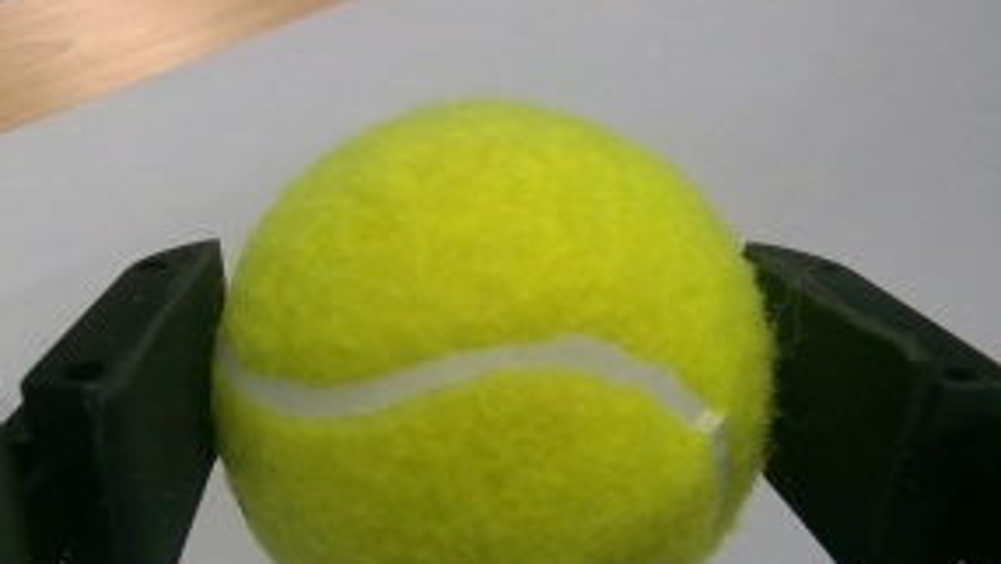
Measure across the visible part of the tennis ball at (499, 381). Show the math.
Physical size ≈ 6.8 cm
Endpoints: (215, 381), (768, 381)
Size in pixels = 768 − 215 = 553 px
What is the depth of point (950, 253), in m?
0.276
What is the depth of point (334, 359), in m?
0.084
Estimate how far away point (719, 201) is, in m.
0.278
